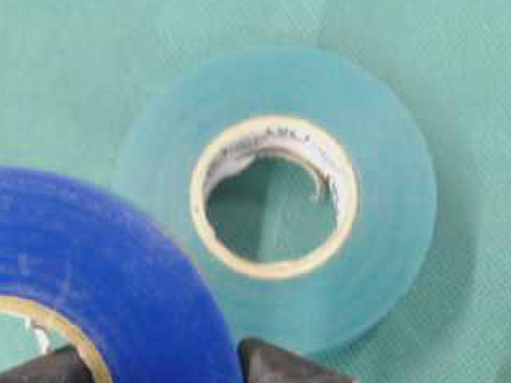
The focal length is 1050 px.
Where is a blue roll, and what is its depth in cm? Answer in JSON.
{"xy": [298, 103], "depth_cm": 23.4}
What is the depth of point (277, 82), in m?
0.235
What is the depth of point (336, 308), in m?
0.224
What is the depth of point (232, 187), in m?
0.249
